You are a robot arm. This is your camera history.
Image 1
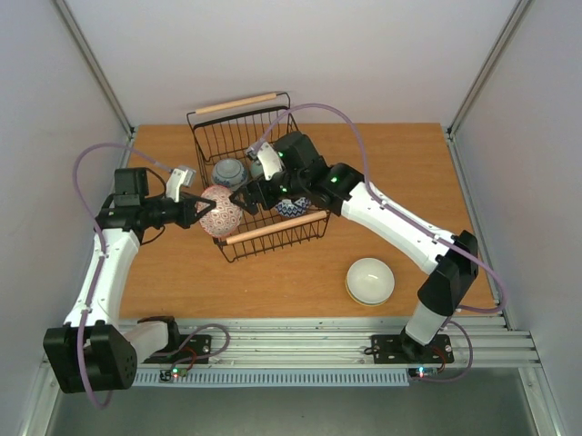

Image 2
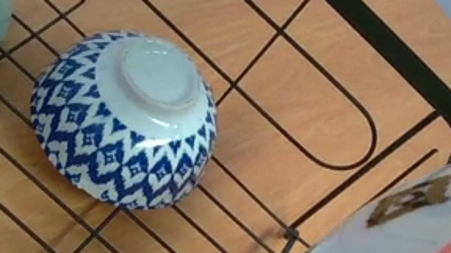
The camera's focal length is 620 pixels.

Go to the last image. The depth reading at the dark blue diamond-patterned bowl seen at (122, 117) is 33.1 cm.
